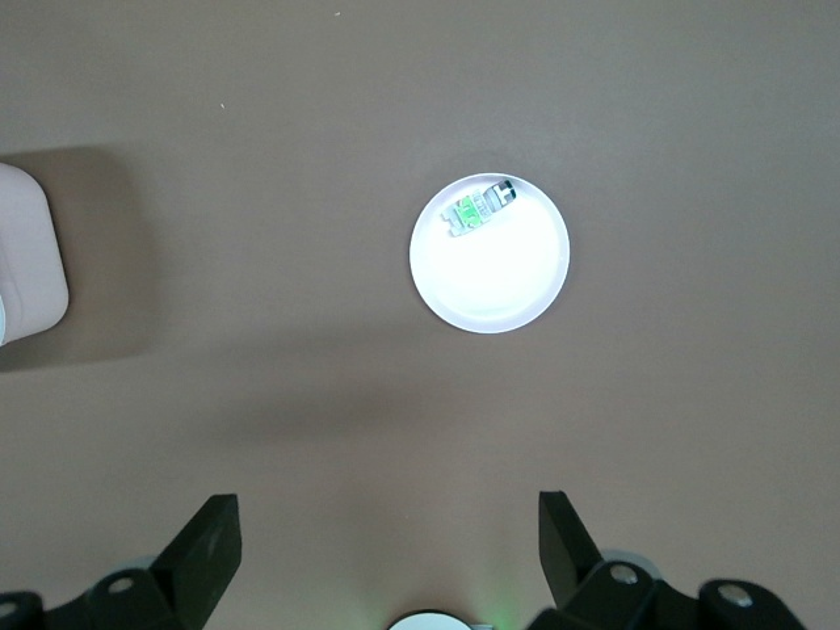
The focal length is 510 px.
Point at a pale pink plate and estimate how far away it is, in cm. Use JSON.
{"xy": [492, 282], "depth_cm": 60.6}
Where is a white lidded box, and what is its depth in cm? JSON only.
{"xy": [26, 263], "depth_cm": 54.3}
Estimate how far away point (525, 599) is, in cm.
67.6
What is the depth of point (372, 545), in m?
0.668
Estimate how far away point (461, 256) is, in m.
0.603
